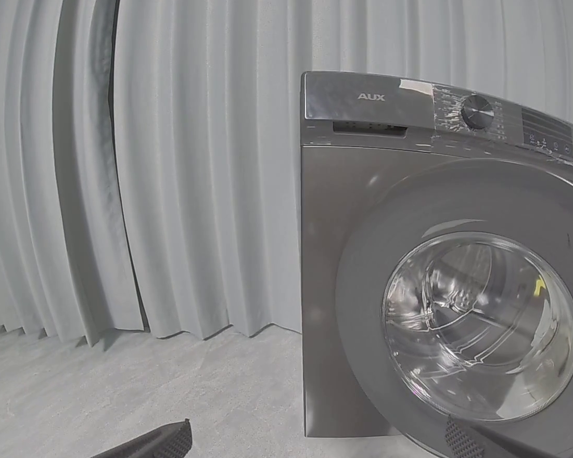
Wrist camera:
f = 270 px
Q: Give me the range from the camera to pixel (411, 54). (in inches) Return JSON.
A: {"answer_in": 33.9}
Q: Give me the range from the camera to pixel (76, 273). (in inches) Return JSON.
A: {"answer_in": 36.4}
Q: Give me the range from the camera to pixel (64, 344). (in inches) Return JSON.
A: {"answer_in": 40.9}
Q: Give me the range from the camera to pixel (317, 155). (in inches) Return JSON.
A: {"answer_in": 17.3}
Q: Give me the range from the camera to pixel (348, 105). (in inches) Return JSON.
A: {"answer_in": 16.3}
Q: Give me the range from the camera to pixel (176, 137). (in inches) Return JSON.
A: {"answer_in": 36.7}
